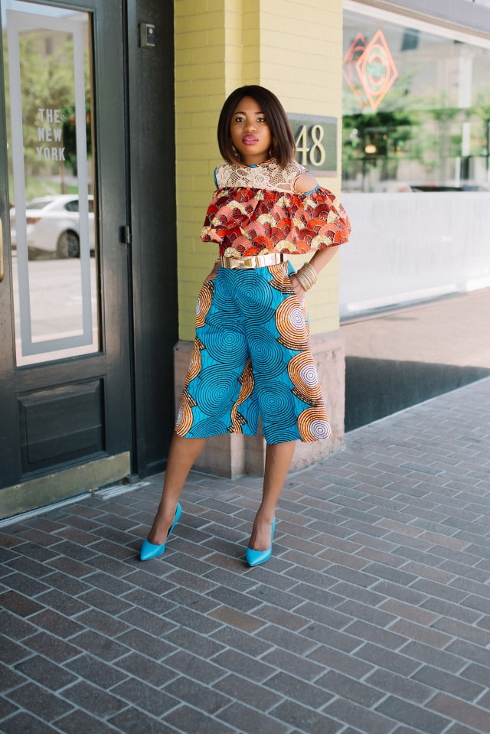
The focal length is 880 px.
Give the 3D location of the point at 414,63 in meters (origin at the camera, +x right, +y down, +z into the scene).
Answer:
(1.22, -2.19, 6.32)

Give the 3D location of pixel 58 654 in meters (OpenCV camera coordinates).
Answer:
(-0.61, 0.94, 2.89)

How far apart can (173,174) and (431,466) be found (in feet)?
6.95

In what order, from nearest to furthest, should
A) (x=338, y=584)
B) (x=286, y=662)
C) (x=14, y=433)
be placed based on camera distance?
(x=286, y=662), (x=338, y=584), (x=14, y=433)

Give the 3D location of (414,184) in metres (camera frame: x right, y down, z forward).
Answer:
(1.25, -1.34, 6.48)

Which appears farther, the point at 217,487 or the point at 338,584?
the point at 217,487

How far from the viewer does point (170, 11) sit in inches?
175

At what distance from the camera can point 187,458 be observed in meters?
3.63

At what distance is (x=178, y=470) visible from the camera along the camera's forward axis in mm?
3635

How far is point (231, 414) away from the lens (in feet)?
12.1

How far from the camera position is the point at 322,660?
2859 mm

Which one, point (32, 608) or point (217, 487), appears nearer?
point (32, 608)

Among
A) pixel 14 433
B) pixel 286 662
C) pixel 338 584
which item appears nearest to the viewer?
pixel 286 662

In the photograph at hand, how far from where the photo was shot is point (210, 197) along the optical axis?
4.45 m

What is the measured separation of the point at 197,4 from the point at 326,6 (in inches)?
30.7

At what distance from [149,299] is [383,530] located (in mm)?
1669

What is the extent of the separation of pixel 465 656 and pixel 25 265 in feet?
8.25

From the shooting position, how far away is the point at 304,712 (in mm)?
2578

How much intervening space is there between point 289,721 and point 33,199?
8.39 feet

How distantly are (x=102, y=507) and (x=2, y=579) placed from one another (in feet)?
2.84

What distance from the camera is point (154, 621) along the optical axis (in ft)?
10.2

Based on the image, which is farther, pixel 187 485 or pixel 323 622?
pixel 187 485

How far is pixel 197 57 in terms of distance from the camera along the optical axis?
14.4ft
